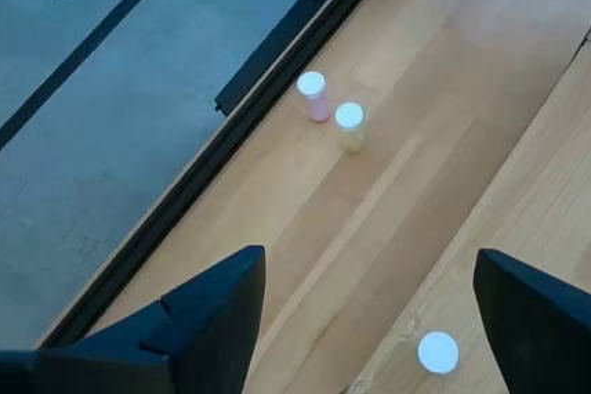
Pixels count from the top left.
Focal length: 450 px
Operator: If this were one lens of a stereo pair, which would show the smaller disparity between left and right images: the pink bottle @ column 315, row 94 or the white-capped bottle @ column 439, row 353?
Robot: the pink bottle
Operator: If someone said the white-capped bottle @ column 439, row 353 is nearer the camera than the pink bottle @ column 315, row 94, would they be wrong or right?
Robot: right
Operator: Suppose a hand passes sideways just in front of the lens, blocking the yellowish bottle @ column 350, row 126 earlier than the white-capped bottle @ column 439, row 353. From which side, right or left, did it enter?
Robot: left
